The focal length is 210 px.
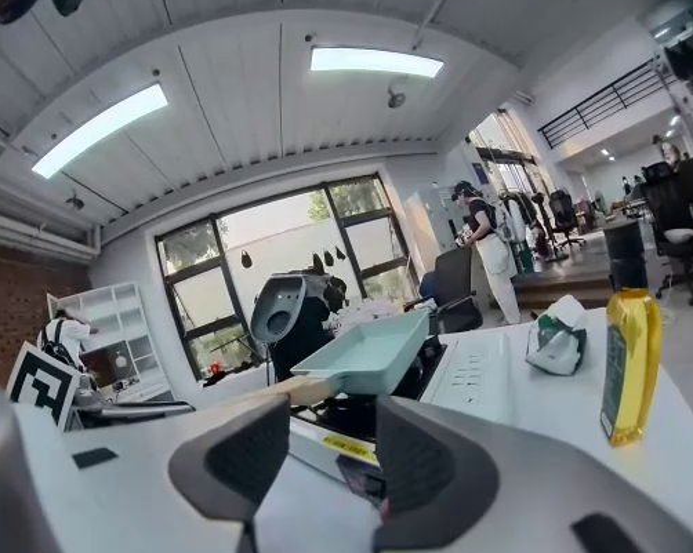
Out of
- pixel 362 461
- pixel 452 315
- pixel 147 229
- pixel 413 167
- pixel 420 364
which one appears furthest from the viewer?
pixel 413 167

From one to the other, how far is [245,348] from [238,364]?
0.261 m

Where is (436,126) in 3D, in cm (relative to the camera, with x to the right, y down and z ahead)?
(147.9, -245.9, 292.0)

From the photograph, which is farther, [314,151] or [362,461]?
[314,151]

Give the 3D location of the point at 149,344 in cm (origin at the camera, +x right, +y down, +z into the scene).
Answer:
(-227.6, 74.2, 176.0)

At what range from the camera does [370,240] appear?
3.239 m

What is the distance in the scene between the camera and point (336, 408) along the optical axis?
250 millimetres

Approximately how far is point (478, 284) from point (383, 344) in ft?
9.780

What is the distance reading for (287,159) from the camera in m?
2.627

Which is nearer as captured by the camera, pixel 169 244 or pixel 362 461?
pixel 362 461

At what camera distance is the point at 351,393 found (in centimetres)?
22.1

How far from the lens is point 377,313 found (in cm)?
51.8

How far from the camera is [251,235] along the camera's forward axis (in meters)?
2.810

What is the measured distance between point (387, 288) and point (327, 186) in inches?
72.30

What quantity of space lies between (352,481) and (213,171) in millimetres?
3117

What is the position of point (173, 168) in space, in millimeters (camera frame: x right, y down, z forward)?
(-1960, -1294, 1842)

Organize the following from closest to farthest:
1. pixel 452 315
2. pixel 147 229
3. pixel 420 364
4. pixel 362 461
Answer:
pixel 362 461 → pixel 420 364 → pixel 452 315 → pixel 147 229

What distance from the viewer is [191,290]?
2472 mm

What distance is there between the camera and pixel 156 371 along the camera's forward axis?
1714 millimetres

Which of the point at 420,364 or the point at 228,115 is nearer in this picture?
the point at 420,364

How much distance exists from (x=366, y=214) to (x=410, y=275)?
3.895ft

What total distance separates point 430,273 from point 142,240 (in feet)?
12.459

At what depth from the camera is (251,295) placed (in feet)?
8.825
